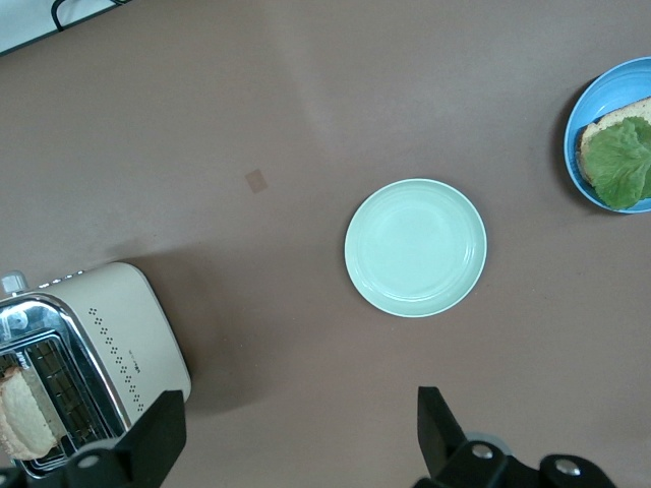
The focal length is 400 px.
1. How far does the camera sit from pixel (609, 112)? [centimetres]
Around 52.6 centimetres
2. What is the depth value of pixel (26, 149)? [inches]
Around 22.7 inches
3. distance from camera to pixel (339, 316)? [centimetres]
Around 60.3 centimetres
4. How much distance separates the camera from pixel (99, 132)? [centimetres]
Around 56.8 centimetres
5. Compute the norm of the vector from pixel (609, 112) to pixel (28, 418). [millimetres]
Around 804 millimetres
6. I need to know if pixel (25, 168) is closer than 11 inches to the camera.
No
